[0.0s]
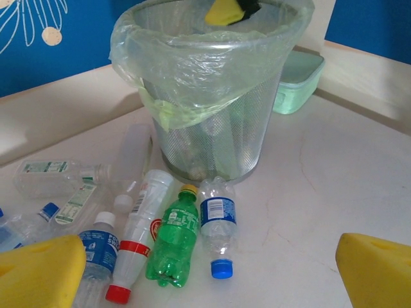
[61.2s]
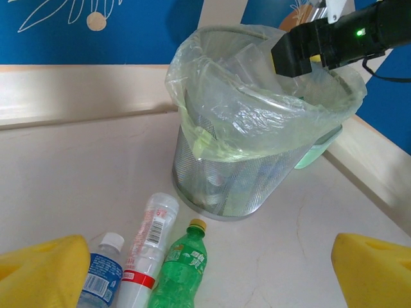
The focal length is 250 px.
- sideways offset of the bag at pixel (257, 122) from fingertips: 57 millimetres right
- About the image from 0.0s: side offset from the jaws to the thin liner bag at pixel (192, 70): 18 millimetres left
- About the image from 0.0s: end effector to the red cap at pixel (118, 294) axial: 145 millimetres
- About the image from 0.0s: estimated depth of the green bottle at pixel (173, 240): 354 millimetres
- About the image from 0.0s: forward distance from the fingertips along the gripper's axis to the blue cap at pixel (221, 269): 171 millimetres
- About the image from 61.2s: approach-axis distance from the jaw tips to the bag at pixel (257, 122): 214 millimetres
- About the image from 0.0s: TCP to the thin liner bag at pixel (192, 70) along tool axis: 231 millimetres
